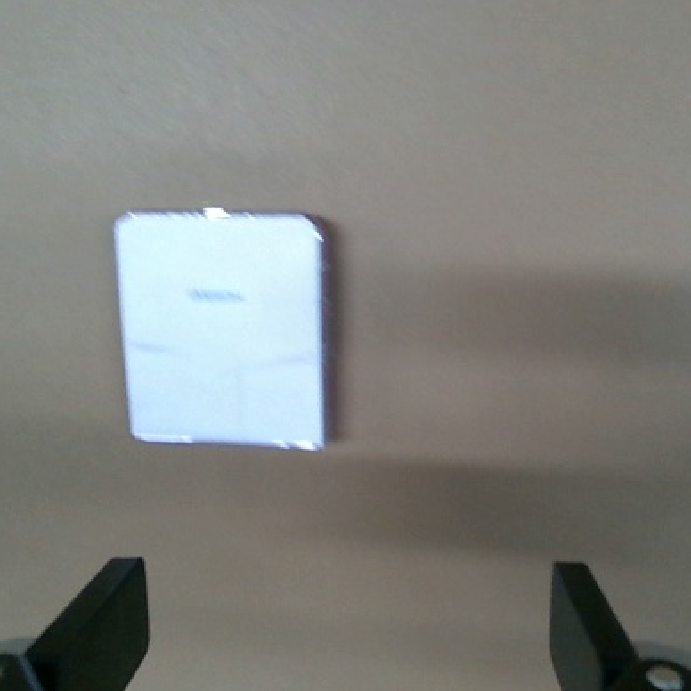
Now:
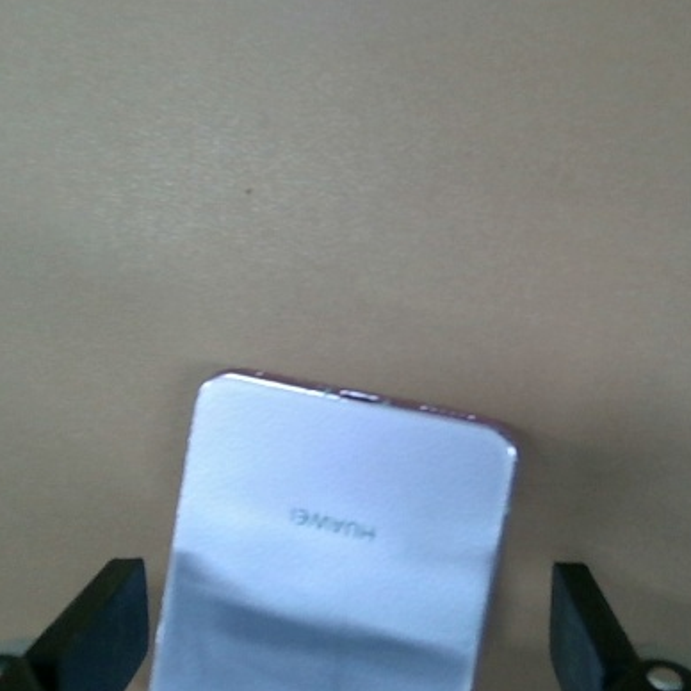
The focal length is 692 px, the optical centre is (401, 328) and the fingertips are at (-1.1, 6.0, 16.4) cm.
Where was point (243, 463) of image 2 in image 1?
[153, 270]
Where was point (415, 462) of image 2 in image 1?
[258, 248]
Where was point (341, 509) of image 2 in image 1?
[220, 286]
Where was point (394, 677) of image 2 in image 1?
[273, 383]
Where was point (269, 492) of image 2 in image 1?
[174, 285]
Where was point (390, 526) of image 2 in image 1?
[251, 291]
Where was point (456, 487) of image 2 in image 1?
[286, 259]
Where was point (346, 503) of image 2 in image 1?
[222, 282]
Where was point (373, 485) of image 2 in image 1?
[235, 267]
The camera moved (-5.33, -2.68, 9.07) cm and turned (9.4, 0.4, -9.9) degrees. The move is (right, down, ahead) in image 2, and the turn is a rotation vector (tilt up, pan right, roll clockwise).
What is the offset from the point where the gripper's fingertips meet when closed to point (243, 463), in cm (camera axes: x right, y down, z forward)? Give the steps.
Match in image 1: (153, 270)
Lens distortion: small
Without the rotation = (153, 270) rotated by (-9.4, -0.4, 9.9) degrees = (153, 341)
Disparity in y = 341 - 463 = -122 px
Pixels from centre = 341 - 328 = 13 px
Depth = (focal length × move down - pixels from centre × move ahead) / disparity = (692 × (-2.68) - 13 × 9.07) / (-122) = (-1854.56 - 117.91) / (-122) = -1972.47 / (-122) = 16.2 cm
Right of the camera = (x - centre x) × depth / focal length = (243 - 401) × 16.2 / 692 = -3.7 cm
Down from the camera = (y - centre y) × depth / focal length = (463 - 328) × 16.2 / 692 = 3.2 cm
From the fingertips = (right, down, depth) - fingertips = (-3.7, 3.2, 16.2) - (-1.1, 6.0, 16.4) = (-2.6, -2.8, -0.2) cm
If I closed now, would that point be between the fingertips? no
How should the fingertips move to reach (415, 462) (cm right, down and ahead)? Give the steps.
Match in image 1: (258, 248)
Lens distortion: small
Without the rotation = (258, 248) rotated by (-9.4, -0.4, 9.9) degrees = (260, 338)
Disparity in x = 260 - 415 = -155 px
Pixels from centre = 260 - 401 = -141 px
Depth = (focal length × move right - pixels from centre × move ahead) / disparity = (692 × (-5.33) - (-141) × 9.07) / (-155) = (-3688.36 - (-1278.87)) / (-155) = -2409.49 / (-155) = 15.5 cm
Right of the camera = (x - centre x) × depth / focal length = (415 - 401) × 15.5 / 692 = 0.3 cm
Down from the camera = (y - centre y) × depth / focal length = (462 - 328) × 15.5 / 692 = 3.0 cm
From the fingertips = (right, down, depth) - fingertips = (0.3, 3.0, 15.5) - (-1.1, 6.0, 16.4) = (1.4, -3.0, -0.9) cm
If I closed now, would that point be between the fingertips? no
